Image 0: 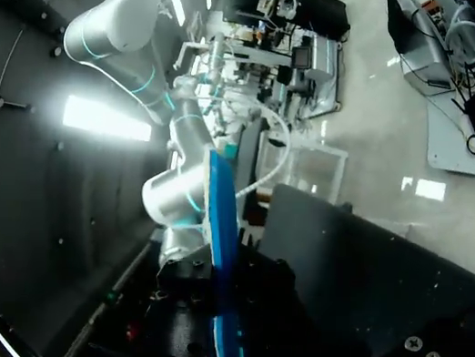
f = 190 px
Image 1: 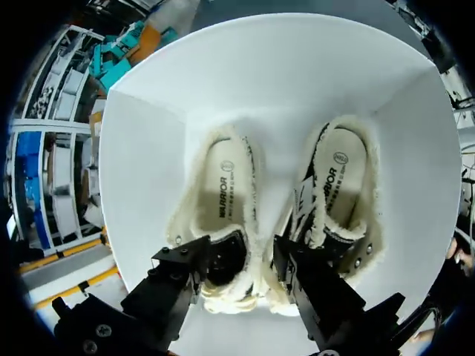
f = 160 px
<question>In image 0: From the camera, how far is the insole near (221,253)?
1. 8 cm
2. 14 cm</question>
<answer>1</answer>
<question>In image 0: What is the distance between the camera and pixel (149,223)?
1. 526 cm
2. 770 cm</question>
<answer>1</answer>
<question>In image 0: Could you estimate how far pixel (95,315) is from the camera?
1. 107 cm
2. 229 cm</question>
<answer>2</answer>
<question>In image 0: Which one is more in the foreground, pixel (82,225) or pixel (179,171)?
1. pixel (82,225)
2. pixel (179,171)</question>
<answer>2</answer>
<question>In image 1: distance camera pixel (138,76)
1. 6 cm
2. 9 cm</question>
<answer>2</answer>
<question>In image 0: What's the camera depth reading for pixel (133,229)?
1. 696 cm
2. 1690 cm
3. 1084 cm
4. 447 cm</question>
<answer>4</answer>
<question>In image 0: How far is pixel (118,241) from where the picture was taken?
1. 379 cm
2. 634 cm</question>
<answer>1</answer>
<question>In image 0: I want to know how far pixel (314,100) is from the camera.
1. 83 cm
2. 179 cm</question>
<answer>2</answer>
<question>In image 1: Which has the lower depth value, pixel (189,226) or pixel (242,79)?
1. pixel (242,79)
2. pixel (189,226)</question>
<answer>1</answer>
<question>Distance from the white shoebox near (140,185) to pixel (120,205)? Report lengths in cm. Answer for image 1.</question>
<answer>3 cm</answer>
